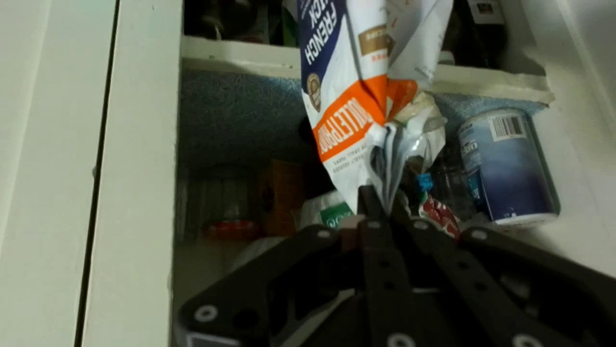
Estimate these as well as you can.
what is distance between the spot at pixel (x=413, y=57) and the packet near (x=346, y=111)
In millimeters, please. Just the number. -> 37
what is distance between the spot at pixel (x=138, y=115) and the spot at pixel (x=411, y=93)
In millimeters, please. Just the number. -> 190
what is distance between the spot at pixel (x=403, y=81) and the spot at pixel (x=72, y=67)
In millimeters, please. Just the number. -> 229
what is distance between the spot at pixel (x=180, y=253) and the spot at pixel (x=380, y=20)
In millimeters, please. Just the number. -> 447
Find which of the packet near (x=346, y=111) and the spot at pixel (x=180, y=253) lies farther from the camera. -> spot at pixel (x=180, y=253)
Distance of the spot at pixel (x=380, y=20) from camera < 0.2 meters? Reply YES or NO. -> YES
